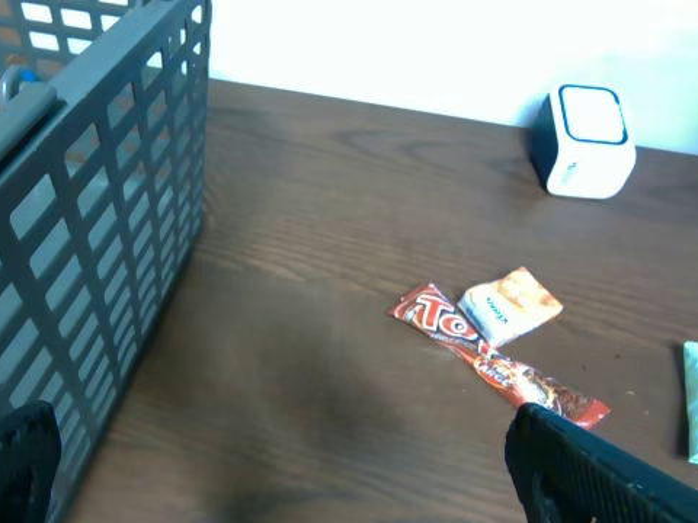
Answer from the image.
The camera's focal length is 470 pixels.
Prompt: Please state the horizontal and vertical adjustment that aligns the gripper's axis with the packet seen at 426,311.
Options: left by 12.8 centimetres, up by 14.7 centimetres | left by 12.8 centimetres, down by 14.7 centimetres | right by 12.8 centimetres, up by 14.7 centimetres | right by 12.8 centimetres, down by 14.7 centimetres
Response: right by 12.8 centimetres, down by 14.7 centimetres

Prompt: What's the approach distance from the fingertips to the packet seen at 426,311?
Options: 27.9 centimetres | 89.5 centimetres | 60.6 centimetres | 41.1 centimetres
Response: 27.9 centimetres

